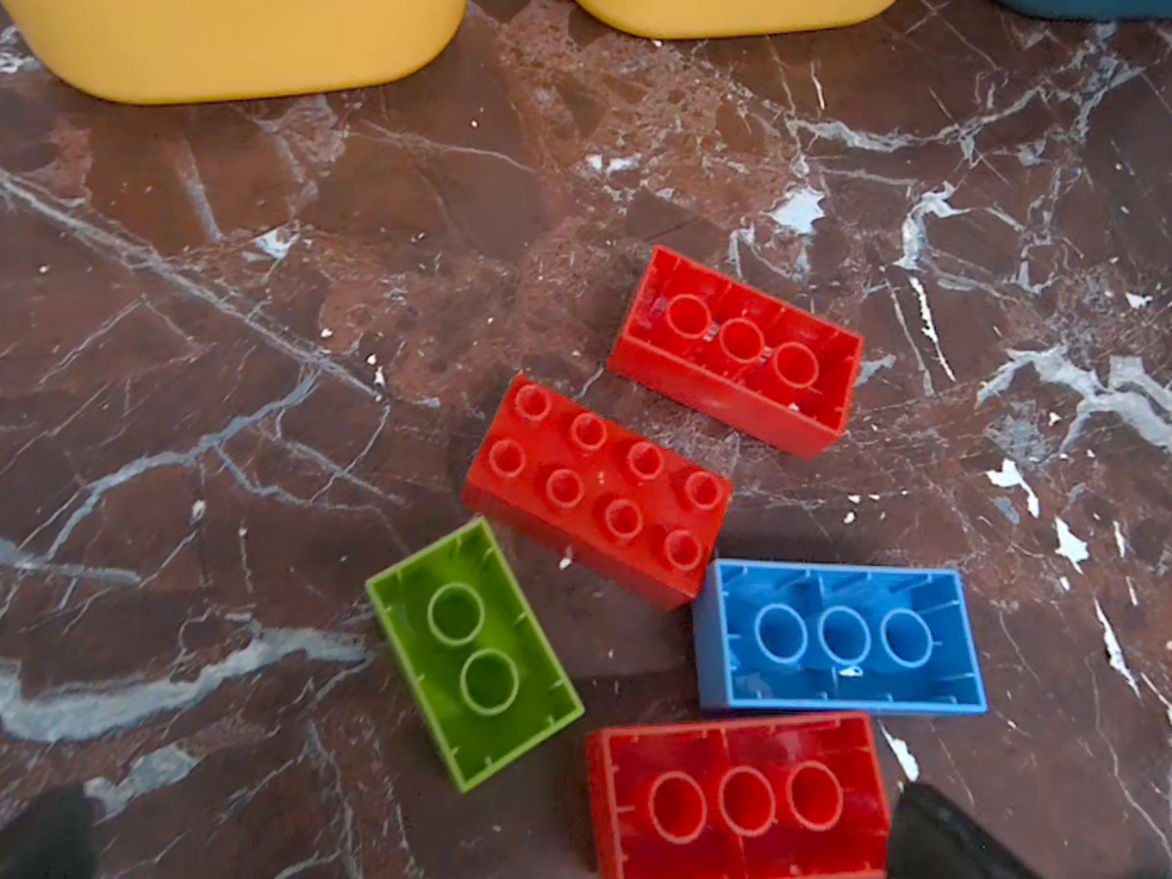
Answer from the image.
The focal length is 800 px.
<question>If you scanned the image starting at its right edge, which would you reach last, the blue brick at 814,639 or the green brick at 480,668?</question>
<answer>the green brick</answer>
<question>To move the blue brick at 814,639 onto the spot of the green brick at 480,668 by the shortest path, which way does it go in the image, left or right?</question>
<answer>left</answer>
